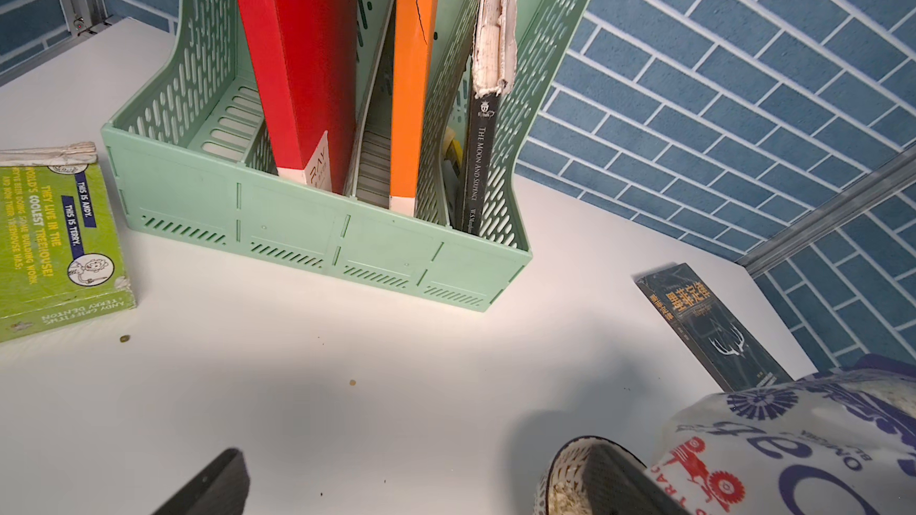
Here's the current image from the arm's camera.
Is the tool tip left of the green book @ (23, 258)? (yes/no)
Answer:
No
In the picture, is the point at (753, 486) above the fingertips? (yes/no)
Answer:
No
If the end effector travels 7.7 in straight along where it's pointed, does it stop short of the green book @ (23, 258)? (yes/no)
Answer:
No
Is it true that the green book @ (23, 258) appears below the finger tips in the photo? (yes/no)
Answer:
No
